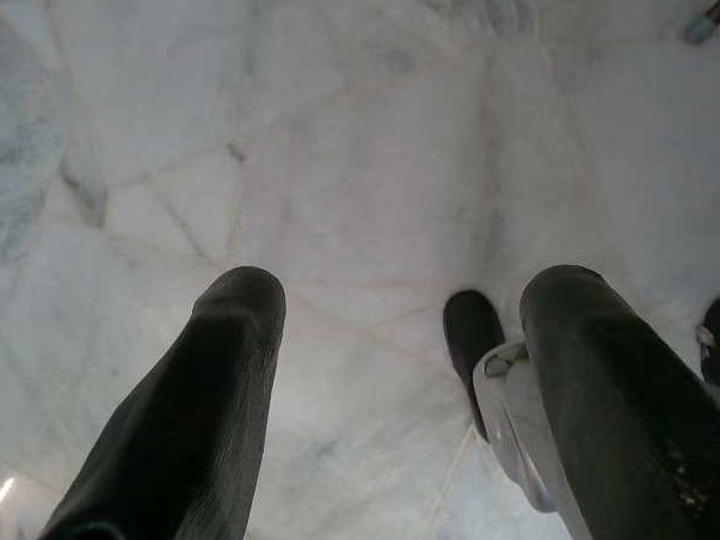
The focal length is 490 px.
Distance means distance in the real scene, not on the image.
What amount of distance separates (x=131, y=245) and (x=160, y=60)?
0.26 m

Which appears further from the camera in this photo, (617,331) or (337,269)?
(337,269)

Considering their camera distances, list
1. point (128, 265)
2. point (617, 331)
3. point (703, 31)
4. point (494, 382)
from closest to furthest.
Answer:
point (617, 331), point (494, 382), point (703, 31), point (128, 265)

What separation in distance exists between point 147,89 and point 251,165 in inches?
7.37

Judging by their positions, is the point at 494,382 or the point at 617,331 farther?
the point at 494,382

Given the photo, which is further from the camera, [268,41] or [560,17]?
[268,41]

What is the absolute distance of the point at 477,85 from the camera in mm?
608

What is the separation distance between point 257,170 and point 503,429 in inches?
19.18

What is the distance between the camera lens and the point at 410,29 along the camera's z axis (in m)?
0.62

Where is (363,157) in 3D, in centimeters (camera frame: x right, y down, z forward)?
(0.5, -14.7, 62.9)

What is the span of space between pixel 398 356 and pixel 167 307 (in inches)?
12.72

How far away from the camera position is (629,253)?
58.2cm

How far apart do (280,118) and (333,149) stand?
3.34 inches

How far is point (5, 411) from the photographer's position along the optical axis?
2.343 ft

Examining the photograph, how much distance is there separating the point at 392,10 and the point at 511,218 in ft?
1.01

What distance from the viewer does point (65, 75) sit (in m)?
0.69

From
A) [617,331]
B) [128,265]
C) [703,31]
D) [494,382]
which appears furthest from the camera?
[128,265]

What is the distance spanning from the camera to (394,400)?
62.4 centimetres

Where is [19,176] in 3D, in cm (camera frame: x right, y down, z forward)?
(-49.3, -13.6, 70.7)

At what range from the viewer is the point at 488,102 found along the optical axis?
60.6 cm

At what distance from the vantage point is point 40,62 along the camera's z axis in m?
0.70

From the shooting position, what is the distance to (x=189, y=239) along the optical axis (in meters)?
0.67

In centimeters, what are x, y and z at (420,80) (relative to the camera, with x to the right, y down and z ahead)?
(7.8, -24.3, 61.8)
